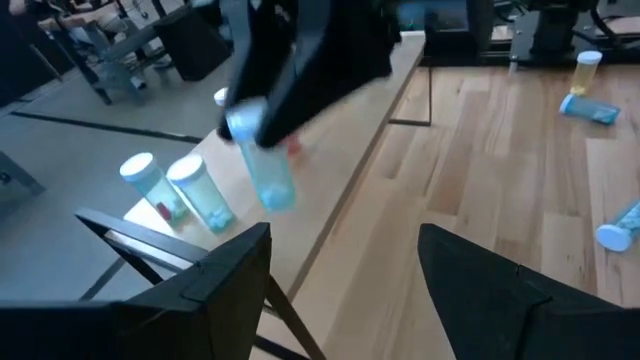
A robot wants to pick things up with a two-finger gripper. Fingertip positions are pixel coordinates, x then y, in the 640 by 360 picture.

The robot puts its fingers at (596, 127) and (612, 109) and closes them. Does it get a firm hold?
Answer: Yes

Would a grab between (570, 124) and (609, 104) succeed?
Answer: Yes

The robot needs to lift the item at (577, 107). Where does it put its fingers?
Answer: [[556, 104], [623, 123]]

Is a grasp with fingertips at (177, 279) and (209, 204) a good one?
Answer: No

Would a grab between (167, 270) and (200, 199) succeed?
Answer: No

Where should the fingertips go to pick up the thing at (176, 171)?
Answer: [[175, 214], [232, 178]]

